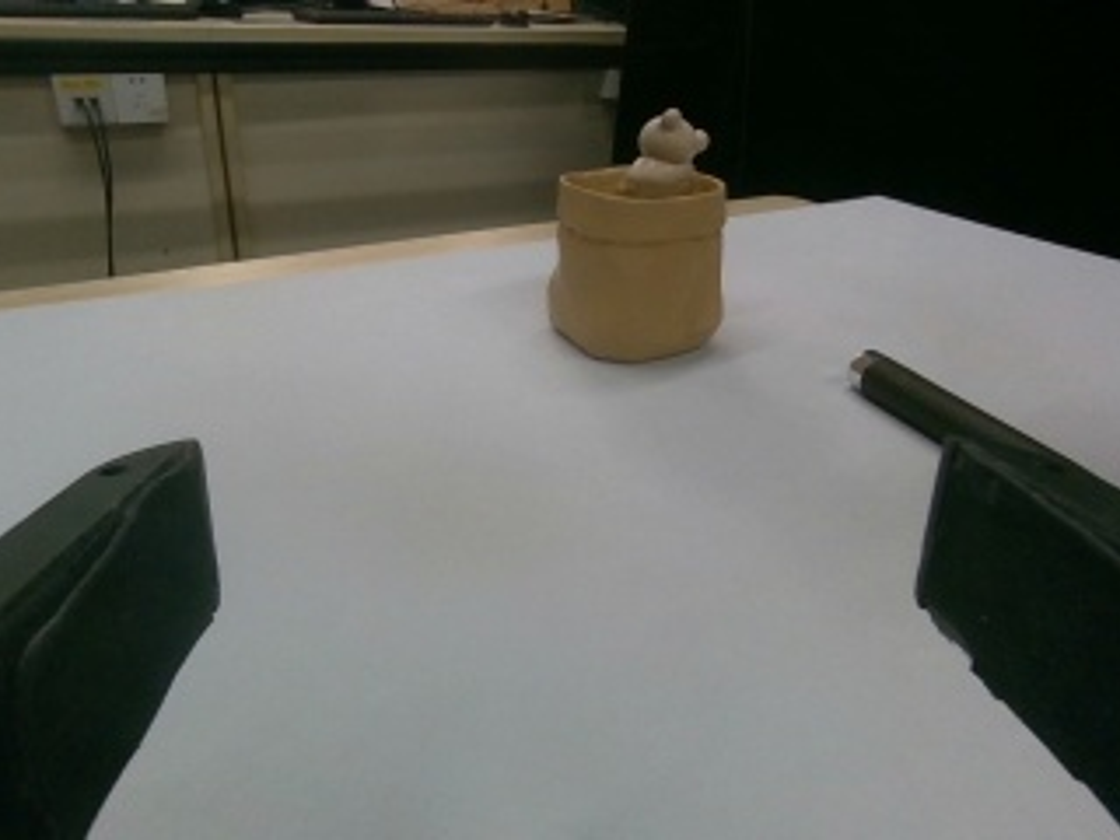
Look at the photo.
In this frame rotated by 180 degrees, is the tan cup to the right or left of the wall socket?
left
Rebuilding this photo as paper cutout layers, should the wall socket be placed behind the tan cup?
yes
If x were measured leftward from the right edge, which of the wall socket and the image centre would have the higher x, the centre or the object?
the object
